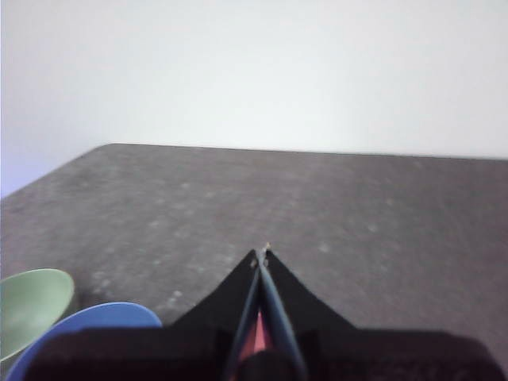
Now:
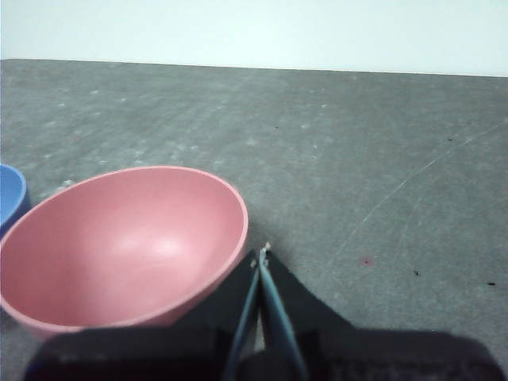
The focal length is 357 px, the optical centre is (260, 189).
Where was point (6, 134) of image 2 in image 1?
[121, 235]
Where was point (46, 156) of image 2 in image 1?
[156, 263]
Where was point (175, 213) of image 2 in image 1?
hidden
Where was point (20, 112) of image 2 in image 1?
[128, 209]
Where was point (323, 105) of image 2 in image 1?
[388, 202]
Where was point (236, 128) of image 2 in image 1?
[309, 231]
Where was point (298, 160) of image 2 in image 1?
[369, 273]
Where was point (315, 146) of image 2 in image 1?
[384, 254]
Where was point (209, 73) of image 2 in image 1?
[280, 159]
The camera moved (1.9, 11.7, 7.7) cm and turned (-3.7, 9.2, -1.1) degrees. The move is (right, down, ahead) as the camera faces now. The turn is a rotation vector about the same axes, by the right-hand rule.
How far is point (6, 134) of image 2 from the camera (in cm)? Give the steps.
Match in image 1: (121, 235)
Lens distortion: small
Without the rotation = (121, 235) rotated by (3.7, -9.2, 1.1) degrees = (50, 211)
Shift in y = 211 - 134 = 77 px
Pixels from centre = 211 - 189 = 22 px
Depth = (focal length * move down - pixels from centre * move ahead) / shift = (357 * 11.7 - 22 * 7.7) / 77 = (4176.9 - 169.4) / 77 = 4007.5 / 77 = 52.0 cm
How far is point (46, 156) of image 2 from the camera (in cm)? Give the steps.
Match in image 1: (156, 263)
Lens distortion: small
Without the rotation = (156, 263) rotated by (3.7, -9.2, 1.1) degrees = (90, 240)
Shift in y = 240 - 156 = 84 px
Pixels from centre = 240 - 189 = 51 px
Depth = (focal length * move down - pixels from centre * move ahead) / shift = (357 * 11.7 - 51 * 7.7) / 84 = (4176.9 - 392.7) / 84 = 3784.2 / 84 = 45.0 cm
